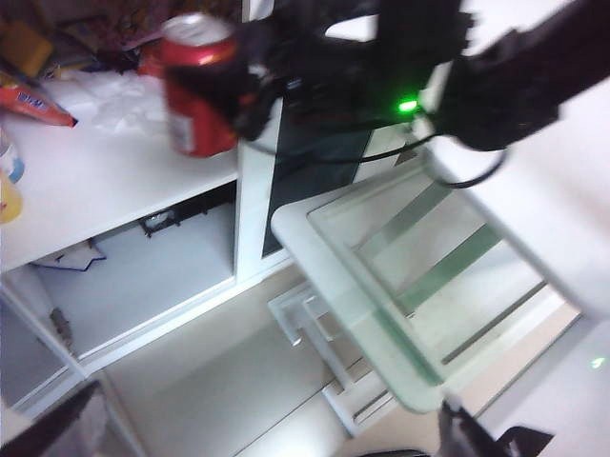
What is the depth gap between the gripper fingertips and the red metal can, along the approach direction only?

27.0 cm

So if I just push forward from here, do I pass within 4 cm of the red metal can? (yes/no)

no

